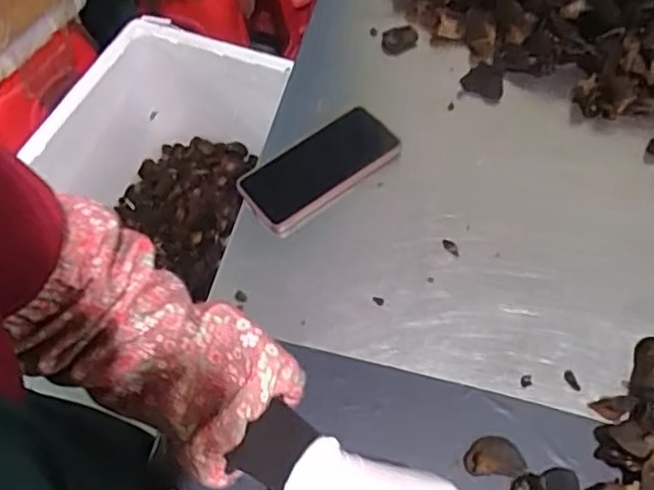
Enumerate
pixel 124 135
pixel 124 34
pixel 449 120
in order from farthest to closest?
pixel 124 135, pixel 124 34, pixel 449 120

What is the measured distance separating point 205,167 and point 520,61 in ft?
2.213

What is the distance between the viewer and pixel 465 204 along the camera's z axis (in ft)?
2.001

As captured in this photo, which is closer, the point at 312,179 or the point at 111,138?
the point at 312,179

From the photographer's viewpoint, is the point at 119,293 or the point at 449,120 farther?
the point at 449,120

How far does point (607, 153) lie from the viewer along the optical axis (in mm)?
629

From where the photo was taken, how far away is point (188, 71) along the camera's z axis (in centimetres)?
112.9

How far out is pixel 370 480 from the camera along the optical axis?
38.4 cm

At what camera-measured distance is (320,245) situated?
58.2 cm

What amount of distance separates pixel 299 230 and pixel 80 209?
0.228m

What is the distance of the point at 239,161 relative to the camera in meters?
1.199

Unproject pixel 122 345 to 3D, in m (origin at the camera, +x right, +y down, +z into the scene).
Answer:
(-0.127, 0.062, 0.393)

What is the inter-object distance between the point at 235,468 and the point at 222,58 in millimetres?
810

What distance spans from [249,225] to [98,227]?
21.4cm

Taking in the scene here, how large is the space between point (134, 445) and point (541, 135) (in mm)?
487

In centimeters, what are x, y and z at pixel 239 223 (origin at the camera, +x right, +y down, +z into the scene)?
(-8.4, -2.1, 61.4)

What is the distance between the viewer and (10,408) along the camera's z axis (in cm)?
26.5

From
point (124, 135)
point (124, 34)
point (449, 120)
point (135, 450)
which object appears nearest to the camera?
point (135, 450)

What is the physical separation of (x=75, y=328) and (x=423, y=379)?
0.882 ft

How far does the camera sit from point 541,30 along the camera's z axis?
668mm

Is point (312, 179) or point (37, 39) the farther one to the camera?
point (37, 39)

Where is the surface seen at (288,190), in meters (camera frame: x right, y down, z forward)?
(-0.037, -0.052, 0.605)

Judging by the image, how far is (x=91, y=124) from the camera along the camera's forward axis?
114.7cm
